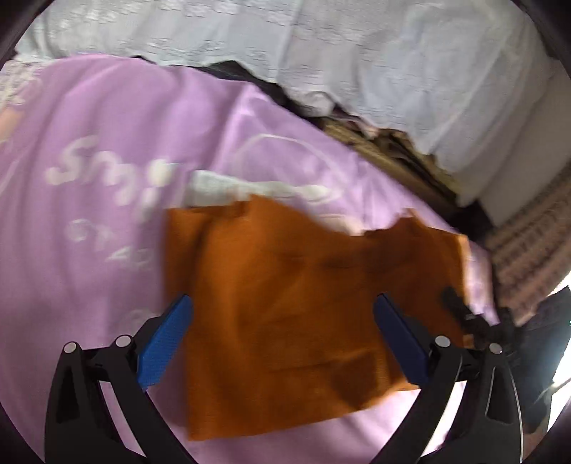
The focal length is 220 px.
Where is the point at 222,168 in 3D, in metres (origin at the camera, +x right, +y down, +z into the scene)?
(-0.070, -0.073, 0.238)

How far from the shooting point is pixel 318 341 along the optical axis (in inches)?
5.94

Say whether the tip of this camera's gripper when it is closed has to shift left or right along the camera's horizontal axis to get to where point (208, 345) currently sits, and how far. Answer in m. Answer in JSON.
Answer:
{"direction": "left", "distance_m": 0.047}

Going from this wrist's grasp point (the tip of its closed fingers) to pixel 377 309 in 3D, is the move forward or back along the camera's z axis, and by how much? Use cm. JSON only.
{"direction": "back", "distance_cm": 2.6}

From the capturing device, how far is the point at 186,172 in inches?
8.29

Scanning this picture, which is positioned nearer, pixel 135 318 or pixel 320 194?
pixel 135 318

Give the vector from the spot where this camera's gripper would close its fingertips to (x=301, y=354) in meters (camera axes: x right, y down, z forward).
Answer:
(0.013, 0.054, 0.013)

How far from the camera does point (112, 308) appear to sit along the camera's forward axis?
0.362ft

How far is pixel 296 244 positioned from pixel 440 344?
151mm

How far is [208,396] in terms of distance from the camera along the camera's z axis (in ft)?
0.331

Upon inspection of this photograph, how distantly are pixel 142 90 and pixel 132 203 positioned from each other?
0.202 metres

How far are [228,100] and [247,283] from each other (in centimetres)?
29.8

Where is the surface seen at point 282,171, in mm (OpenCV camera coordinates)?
(-1, -81, 284)

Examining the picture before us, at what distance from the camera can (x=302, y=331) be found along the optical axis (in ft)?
0.510

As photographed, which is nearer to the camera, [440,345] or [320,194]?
[440,345]

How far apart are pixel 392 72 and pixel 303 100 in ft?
0.758

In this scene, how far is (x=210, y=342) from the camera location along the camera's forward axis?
12.1 cm

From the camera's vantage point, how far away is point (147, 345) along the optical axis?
64 mm

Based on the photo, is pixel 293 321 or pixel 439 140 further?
pixel 439 140

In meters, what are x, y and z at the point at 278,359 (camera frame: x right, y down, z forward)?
(-0.004, 0.089, 0.138)

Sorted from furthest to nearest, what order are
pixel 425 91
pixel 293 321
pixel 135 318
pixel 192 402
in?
pixel 425 91
pixel 293 321
pixel 135 318
pixel 192 402

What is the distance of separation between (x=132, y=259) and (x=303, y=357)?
14.8cm

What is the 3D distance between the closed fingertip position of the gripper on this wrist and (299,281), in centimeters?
5.2

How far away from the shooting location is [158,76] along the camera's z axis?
25.5 cm

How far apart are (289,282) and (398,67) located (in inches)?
20.57

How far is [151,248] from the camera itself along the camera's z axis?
15.3 centimetres

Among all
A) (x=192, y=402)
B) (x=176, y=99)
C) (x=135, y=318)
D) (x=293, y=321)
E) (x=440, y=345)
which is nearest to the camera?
(x=440, y=345)
